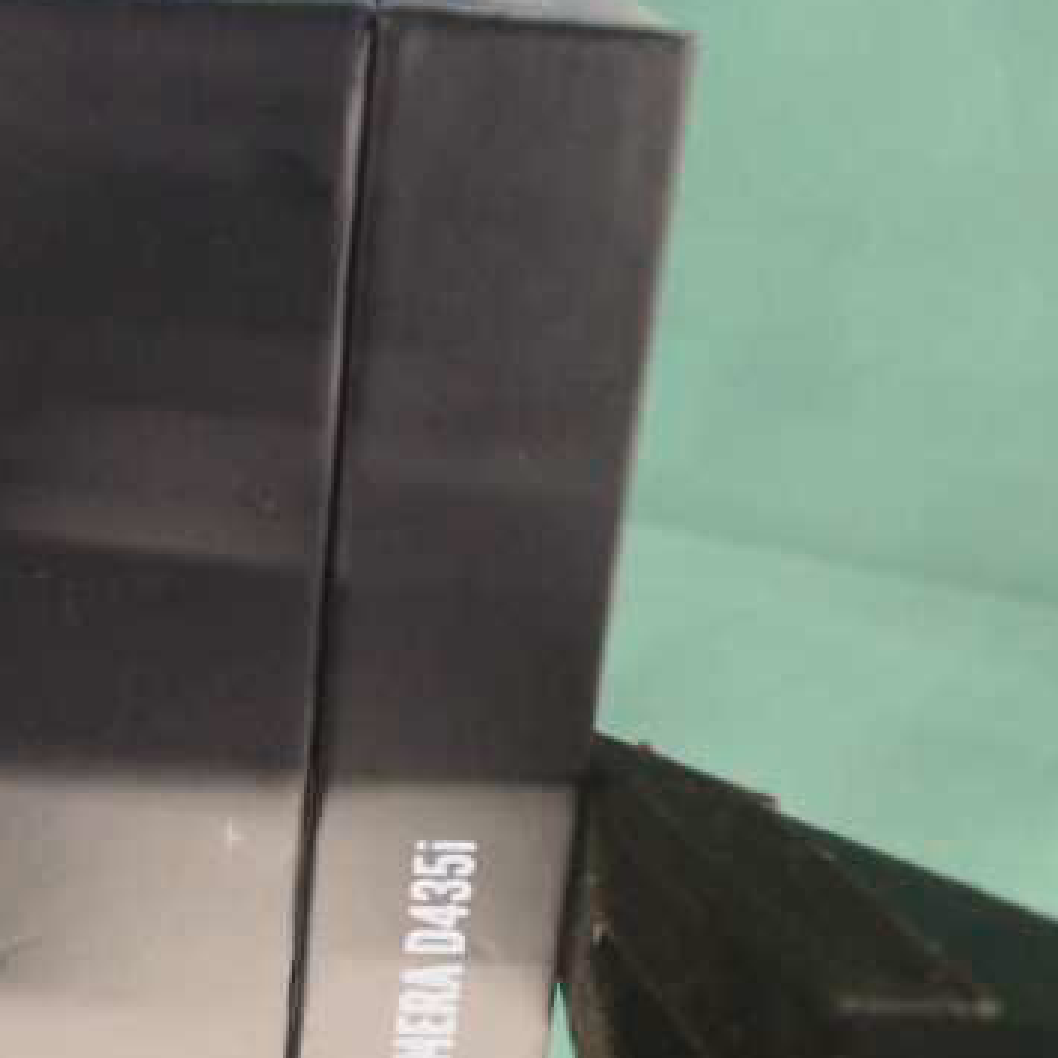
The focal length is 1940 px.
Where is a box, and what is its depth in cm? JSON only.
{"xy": [526, 102], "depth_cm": 11.8}
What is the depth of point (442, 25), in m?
0.115
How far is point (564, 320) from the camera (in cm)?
12.5
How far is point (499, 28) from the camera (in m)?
0.115
